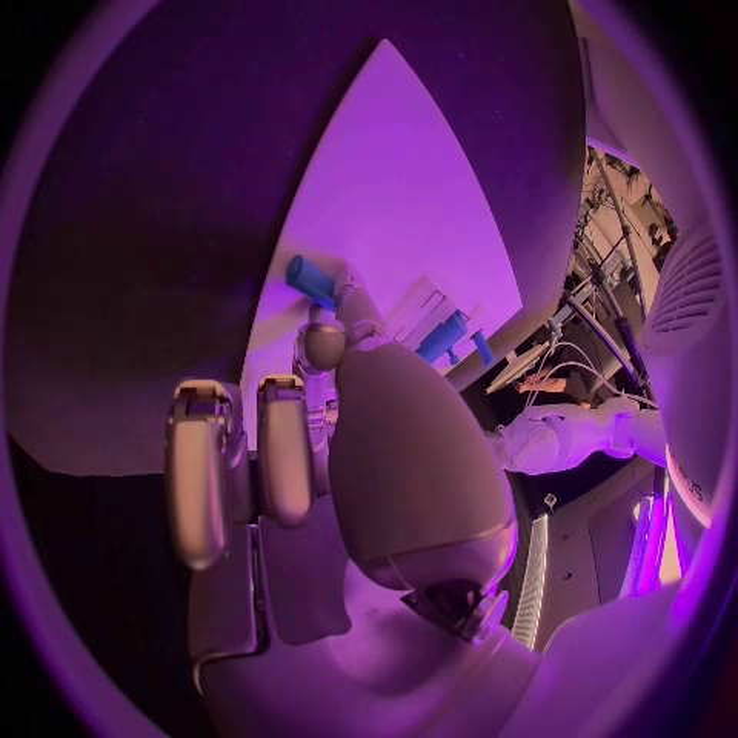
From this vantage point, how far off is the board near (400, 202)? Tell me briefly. The depth is 10.0 centimeters.
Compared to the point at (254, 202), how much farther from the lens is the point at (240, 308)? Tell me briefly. Close to 3.8 centimeters.
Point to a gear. I don't see any gear in this image.
